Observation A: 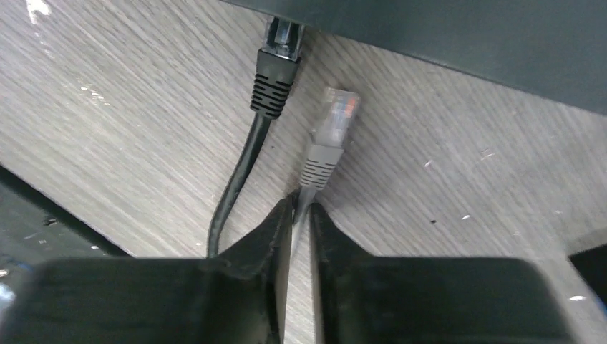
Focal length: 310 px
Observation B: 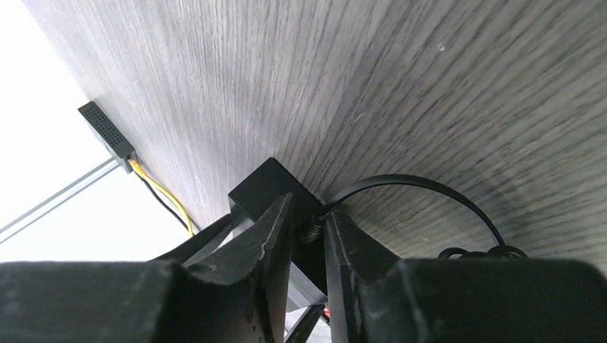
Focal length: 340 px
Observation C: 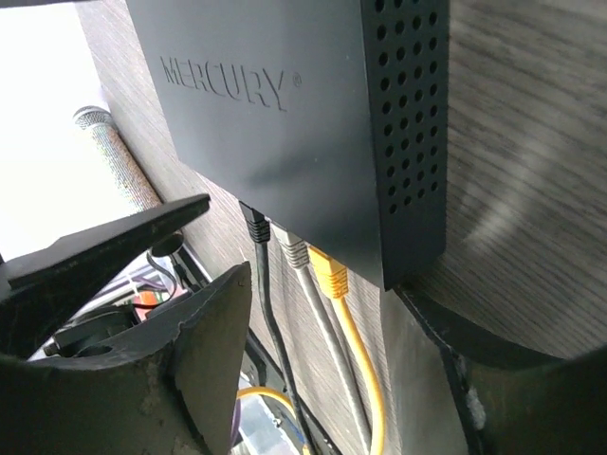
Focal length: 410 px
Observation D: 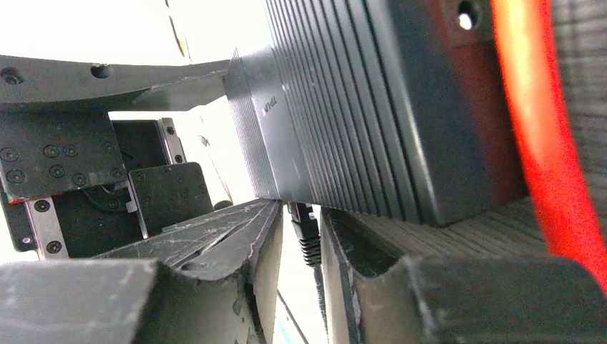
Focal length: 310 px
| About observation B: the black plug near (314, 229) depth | 145 mm. |
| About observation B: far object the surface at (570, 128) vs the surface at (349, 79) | The surface at (349, 79). |
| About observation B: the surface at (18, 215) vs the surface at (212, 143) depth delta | 488 mm. |
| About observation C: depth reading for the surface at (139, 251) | 138 mm. |
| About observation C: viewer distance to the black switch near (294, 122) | 111 mm. |
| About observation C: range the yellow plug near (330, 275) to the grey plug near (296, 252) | 28 mm. |
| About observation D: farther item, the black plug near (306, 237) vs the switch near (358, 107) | The black plug. |
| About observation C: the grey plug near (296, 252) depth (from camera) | 176 mm. |
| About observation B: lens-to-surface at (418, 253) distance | 124 mm. |
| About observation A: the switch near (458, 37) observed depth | 80 mm. |
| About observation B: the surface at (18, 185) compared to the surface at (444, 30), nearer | The surface at (444, 30). |
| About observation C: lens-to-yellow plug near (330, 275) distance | 152 mm. |
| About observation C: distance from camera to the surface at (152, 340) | 81 mm. |
